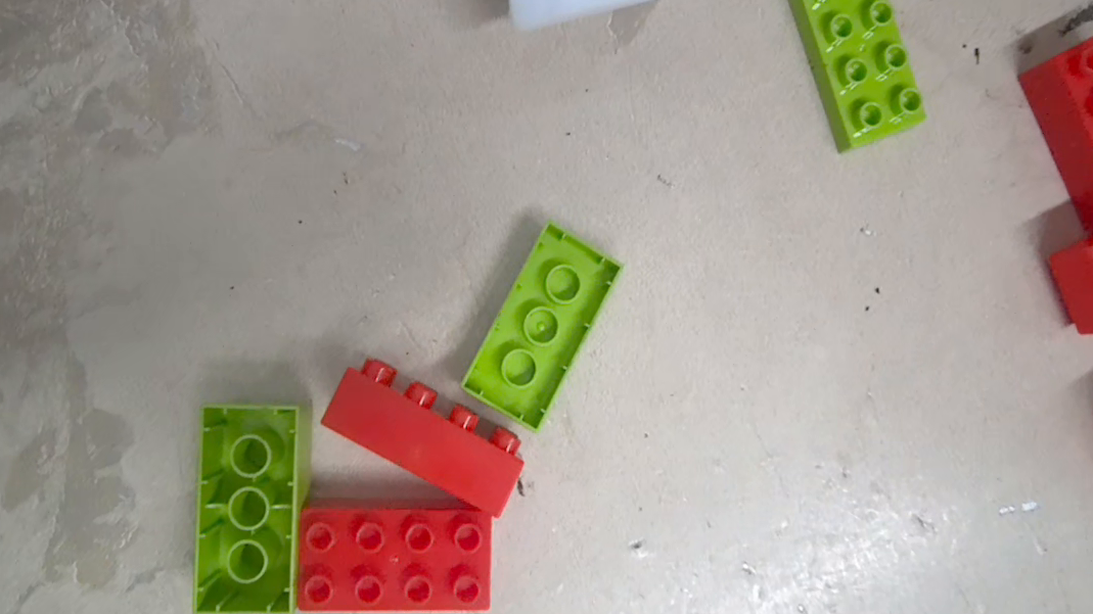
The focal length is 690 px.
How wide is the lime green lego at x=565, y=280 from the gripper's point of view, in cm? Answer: 3.1 cm
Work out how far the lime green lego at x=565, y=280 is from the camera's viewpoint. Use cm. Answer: 24.8 cm
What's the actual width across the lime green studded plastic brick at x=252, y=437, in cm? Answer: 3.2 cm
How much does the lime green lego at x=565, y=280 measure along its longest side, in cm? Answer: 6.4 cm
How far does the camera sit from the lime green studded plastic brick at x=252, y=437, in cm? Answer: 22.9 cm
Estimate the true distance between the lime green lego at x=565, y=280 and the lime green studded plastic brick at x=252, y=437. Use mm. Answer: 118 mm
